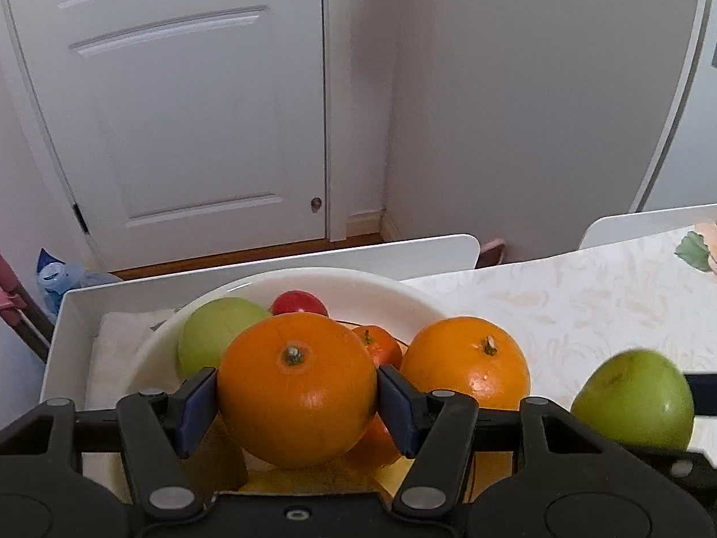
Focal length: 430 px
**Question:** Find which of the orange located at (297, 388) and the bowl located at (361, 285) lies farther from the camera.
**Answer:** It would be the bowl.

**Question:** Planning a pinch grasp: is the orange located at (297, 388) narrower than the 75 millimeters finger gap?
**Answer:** yes

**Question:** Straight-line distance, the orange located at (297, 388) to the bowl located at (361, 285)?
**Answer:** The distance is about 12.9 centimeters.

